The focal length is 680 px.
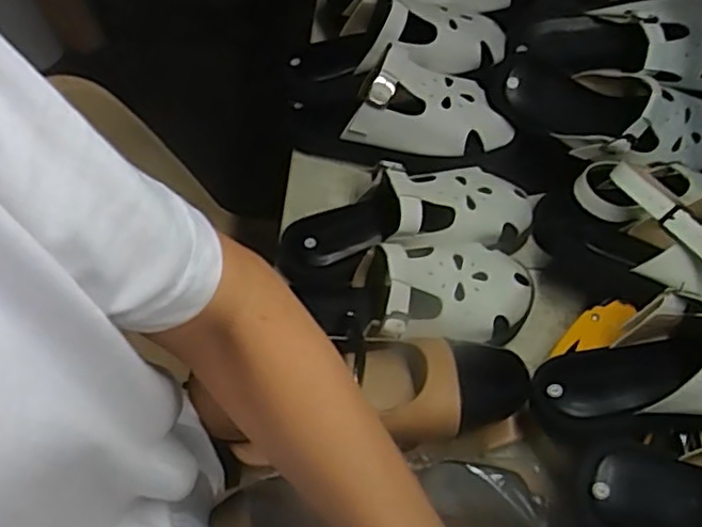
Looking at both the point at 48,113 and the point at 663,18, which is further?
the point at 663,18

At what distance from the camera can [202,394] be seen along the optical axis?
51.7cm

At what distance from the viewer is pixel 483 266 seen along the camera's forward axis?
63.0 cm

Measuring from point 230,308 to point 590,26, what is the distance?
0.610m

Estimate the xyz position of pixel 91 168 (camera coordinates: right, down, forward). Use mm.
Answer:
(-90, -33, 233)

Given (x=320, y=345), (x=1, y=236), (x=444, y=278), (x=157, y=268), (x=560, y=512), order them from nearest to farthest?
(x=1, y=236) < (x=157, y=268) < (x=320, y=345) < (x=560, y=512) < (x=444, y=278)

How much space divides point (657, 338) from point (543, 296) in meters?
0.143

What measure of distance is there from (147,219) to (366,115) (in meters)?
0.478

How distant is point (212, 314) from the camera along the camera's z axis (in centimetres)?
30.8

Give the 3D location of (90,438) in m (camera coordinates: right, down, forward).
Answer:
(-0.093, 0.063, 0.242)

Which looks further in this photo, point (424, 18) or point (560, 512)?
point (424, 18)

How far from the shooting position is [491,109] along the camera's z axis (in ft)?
2.367

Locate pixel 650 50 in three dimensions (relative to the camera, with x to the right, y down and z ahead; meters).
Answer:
(0.293, -0.209, 0.662)

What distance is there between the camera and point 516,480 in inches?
20.04

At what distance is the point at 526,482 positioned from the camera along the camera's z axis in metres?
0.512

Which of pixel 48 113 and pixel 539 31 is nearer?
pixel 48 113

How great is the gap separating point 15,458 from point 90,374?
0.185 feet

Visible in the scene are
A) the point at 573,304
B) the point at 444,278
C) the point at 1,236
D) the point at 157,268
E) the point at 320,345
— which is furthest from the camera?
the point at 573,304

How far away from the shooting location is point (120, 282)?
0.249m

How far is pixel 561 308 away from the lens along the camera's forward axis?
689mm

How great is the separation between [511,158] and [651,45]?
0.577 ft

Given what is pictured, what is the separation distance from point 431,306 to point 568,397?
0.445 feet

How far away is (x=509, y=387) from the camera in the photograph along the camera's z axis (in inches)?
21.62
